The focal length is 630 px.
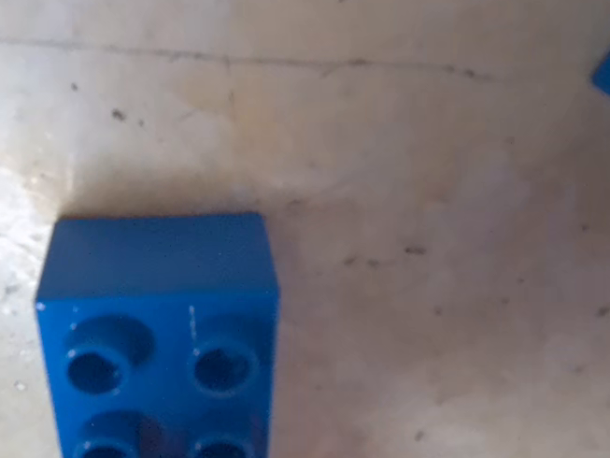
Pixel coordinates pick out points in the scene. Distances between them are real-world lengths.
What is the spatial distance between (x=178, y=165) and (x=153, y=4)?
0.070ft

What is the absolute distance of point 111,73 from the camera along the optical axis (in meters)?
0.082

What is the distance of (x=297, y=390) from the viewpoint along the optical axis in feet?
0.385

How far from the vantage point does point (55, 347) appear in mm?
80

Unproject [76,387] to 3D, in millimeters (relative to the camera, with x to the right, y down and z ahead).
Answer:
(-31, 20, 80)

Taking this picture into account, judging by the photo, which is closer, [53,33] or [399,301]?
[53,33]

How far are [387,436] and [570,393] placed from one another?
0.034 meters

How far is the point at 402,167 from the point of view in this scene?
0.098m

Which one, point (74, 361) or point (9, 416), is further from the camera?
point (9, 416)

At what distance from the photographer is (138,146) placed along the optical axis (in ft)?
0.287

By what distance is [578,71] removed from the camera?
97 millimetres

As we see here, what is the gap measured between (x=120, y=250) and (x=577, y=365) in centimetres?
8.6

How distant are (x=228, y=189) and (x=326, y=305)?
2.7 centimetres

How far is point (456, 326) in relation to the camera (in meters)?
0.116

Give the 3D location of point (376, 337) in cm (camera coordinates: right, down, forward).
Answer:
(1.1, 1.8, 11.4)

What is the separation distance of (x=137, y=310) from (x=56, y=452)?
52 millimetres

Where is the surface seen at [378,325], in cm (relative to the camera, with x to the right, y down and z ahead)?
(1.1, 1.6, 11.3)

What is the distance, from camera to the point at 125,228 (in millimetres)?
90

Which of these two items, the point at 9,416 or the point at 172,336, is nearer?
the point at 172,336

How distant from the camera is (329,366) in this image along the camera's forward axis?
11.5 centimetres
